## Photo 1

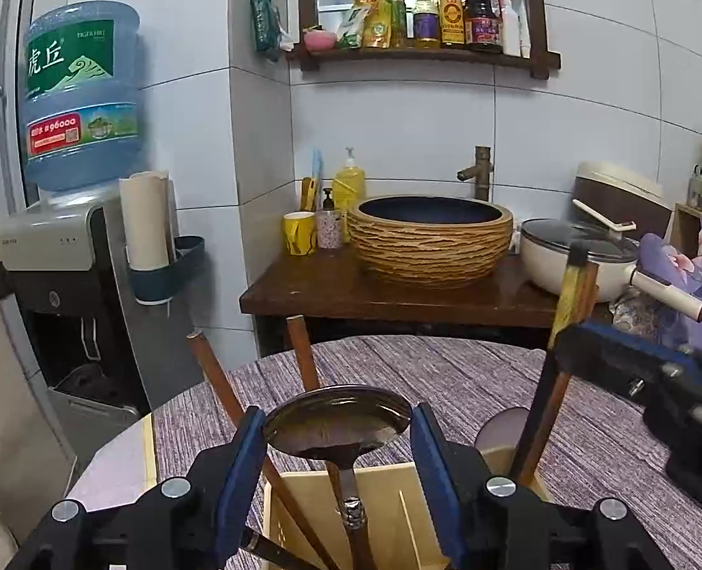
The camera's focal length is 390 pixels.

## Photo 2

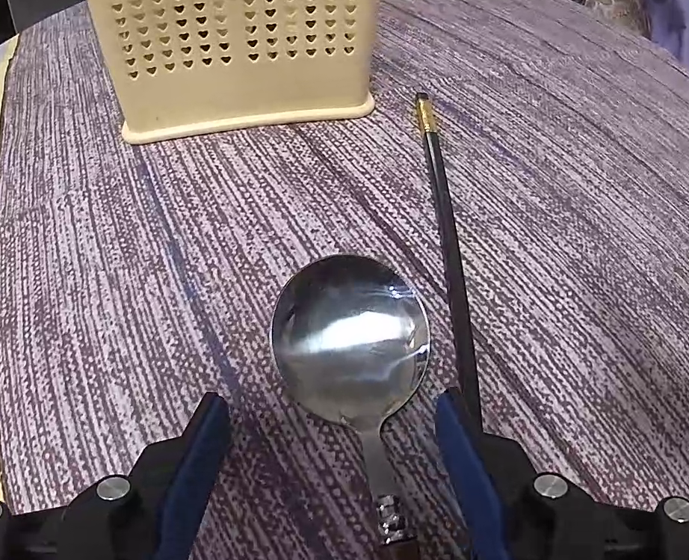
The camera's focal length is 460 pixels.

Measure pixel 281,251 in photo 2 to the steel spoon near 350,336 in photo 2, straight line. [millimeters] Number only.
58
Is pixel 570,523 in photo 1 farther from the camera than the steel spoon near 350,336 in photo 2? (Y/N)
N
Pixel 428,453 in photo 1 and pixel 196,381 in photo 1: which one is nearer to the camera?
pixel 428,453 in photo 1
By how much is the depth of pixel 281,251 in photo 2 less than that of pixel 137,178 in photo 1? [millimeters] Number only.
396
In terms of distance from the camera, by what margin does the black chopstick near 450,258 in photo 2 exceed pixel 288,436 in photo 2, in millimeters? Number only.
40
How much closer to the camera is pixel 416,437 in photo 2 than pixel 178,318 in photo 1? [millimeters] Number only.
707
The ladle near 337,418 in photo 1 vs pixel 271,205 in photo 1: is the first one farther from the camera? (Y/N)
N
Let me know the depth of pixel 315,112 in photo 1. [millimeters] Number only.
1065
